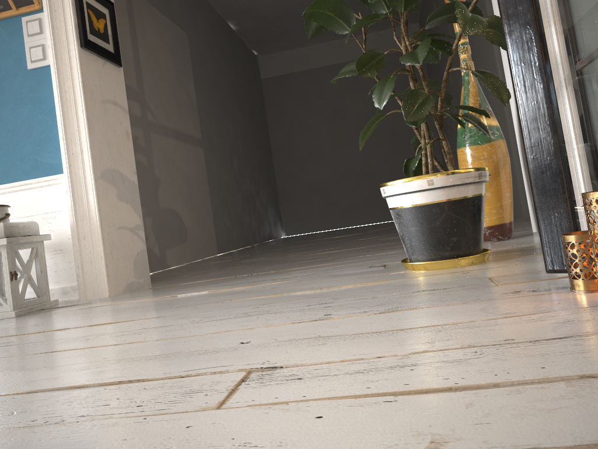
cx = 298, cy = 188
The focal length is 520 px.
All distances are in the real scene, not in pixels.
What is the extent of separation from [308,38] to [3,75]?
1.52 meters

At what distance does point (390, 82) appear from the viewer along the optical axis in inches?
64.9

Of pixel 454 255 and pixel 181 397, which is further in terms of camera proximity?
pixel 454 255

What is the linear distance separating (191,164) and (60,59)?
2.43 metres

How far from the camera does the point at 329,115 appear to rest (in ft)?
27.2

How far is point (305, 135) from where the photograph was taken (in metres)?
8.35

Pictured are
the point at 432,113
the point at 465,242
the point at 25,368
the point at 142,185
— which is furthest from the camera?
the point at 142,185

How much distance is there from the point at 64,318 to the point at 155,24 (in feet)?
10.9

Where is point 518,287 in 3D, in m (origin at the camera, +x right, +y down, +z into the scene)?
(0.47, 0.21, 1.12)

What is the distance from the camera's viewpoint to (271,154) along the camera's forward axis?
8415mm

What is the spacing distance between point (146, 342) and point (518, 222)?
271 centimetres

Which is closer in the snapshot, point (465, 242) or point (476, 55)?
point (465, 242)

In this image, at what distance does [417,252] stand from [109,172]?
1.59 meters

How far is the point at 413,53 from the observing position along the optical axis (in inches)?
59.8

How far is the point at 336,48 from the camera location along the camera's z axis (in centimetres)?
832

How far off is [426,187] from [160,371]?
999 mm

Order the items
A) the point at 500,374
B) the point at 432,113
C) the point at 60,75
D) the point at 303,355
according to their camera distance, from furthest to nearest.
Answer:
the point at 60,75 > the point at 432,113 > the point at 303,355 > the point at 500,374

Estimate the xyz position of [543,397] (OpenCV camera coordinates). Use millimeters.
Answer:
(250, 213, 527)

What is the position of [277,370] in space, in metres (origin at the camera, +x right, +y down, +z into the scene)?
(-0.03, 0.27, 0.77)

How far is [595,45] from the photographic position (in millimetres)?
1059

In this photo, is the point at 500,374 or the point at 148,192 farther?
the point at 148,192

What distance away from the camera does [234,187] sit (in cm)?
607

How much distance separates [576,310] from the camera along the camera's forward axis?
2.75 feet
